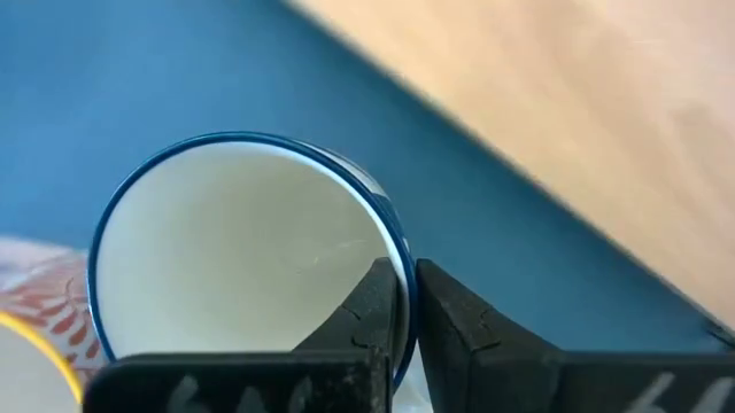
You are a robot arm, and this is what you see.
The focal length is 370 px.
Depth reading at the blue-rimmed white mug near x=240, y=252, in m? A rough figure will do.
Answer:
approx. 0.12 meters
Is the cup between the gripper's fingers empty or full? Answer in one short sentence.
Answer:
The cup looks empty.
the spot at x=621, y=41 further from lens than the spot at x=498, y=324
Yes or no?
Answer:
yes
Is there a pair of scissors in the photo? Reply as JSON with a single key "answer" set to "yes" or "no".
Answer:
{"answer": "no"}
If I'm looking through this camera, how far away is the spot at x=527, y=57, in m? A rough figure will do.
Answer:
approx. 0.17 meters
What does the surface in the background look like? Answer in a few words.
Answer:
Plain blue, beside light wood
